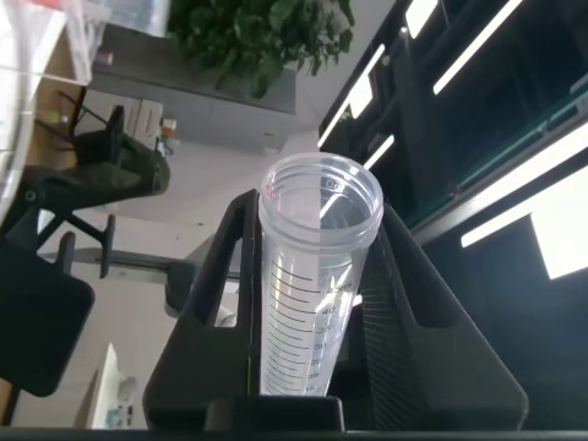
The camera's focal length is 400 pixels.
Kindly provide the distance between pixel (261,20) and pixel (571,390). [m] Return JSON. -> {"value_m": 3.203}
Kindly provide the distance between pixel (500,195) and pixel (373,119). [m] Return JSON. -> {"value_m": 2.370}
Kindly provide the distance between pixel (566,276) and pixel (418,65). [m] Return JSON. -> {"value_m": 2.704}
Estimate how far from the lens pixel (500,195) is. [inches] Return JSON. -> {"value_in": 121.1}
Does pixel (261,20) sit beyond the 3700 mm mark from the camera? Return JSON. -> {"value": false}
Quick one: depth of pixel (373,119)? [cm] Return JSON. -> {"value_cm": 510.1}
